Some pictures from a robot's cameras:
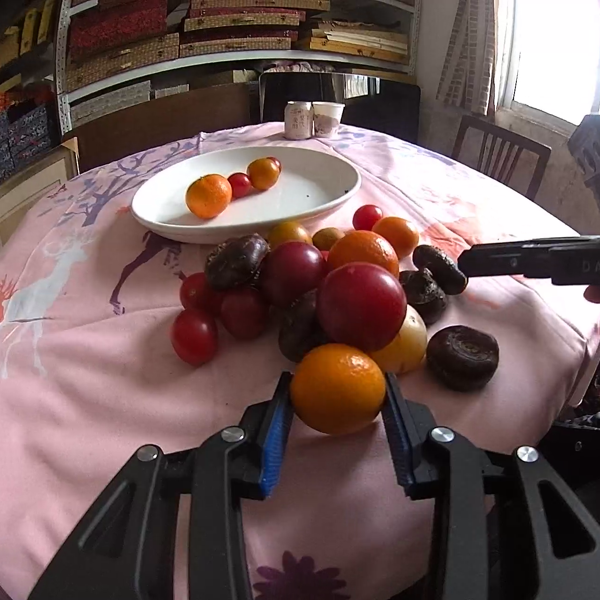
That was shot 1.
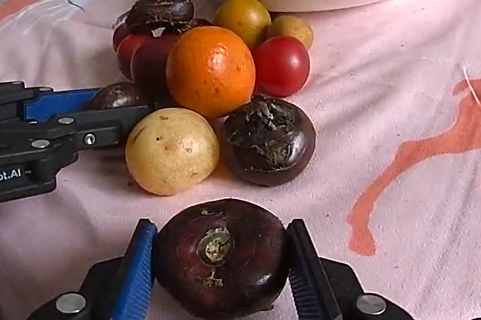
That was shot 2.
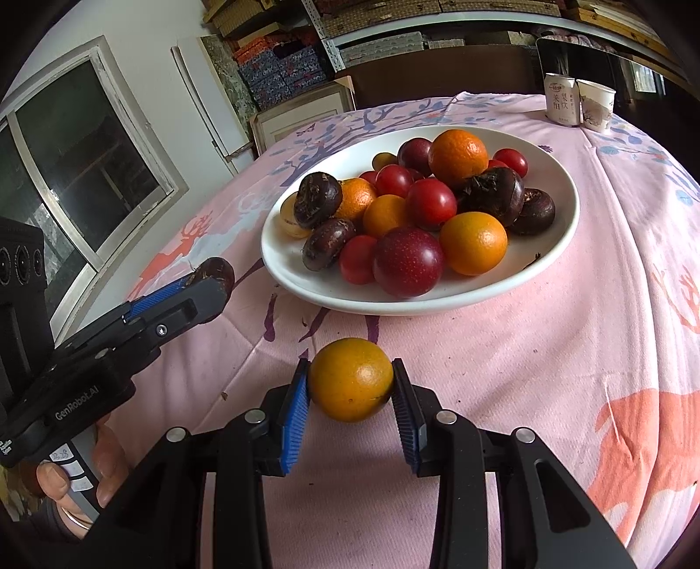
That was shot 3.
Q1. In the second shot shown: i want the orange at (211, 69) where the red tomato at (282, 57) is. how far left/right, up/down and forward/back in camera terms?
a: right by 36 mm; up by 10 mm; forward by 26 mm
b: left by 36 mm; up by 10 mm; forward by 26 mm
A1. a

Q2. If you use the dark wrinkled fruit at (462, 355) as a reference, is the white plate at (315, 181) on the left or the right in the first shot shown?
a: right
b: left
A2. b

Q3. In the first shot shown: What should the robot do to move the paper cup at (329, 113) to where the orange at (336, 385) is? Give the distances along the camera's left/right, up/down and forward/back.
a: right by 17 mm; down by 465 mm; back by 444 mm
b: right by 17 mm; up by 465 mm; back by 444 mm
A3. a

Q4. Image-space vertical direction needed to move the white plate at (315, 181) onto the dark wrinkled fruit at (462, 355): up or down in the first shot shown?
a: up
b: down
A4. b

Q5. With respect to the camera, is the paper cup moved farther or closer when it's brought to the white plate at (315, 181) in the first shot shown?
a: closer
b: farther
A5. a

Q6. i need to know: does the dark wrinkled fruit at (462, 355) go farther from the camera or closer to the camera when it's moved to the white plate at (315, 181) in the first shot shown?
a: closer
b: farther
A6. b

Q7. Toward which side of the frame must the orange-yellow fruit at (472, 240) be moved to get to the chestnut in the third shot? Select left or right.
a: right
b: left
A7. b

